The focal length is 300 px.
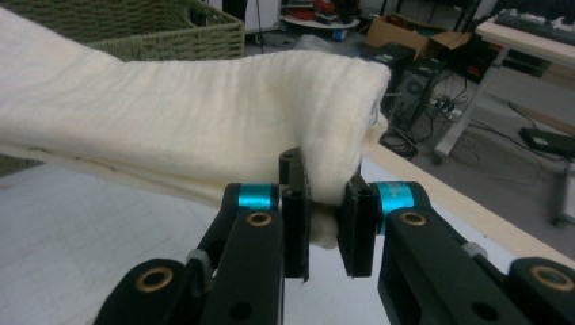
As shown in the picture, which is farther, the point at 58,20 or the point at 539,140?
the point at 539,140

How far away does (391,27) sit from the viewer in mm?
2367

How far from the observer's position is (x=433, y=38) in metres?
2.238

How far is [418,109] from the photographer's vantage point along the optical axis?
5.451 feet

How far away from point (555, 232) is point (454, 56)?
175.6cm

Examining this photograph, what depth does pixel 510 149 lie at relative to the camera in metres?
1.744

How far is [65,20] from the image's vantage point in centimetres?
47.5

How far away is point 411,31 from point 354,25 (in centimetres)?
57.4

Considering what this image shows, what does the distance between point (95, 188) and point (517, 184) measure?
1821mm

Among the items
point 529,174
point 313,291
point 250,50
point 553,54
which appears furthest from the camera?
point 250,50

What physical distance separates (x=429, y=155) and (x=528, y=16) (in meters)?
0.727

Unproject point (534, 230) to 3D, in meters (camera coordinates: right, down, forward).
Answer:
(1.083, 0.302, 1.278)

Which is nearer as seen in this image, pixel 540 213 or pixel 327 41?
pixel 540 213

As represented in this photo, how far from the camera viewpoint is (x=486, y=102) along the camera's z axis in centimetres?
220.1

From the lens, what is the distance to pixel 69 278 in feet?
0.790

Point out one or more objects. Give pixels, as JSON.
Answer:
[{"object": "cloth", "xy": [204, 127]}]

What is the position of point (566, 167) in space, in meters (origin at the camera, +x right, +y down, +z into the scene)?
(1.551, 0.030, 1.629)

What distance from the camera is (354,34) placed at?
3048 millimetres
